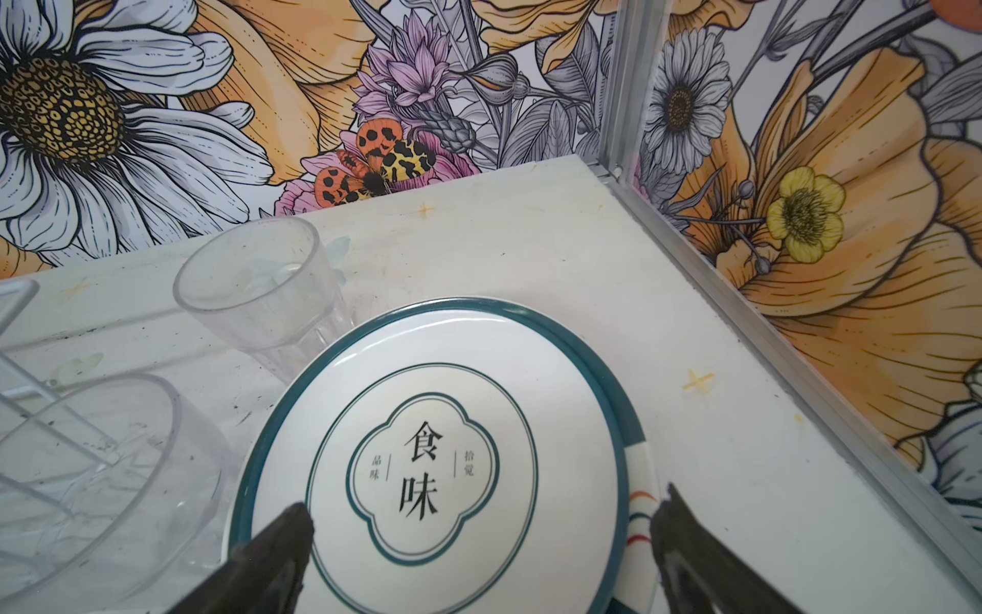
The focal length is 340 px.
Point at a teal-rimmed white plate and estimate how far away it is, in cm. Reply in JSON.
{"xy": [455, 438], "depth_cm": 18.3}
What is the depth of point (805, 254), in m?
0.263
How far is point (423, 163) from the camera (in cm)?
43.0
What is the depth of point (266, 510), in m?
0.164
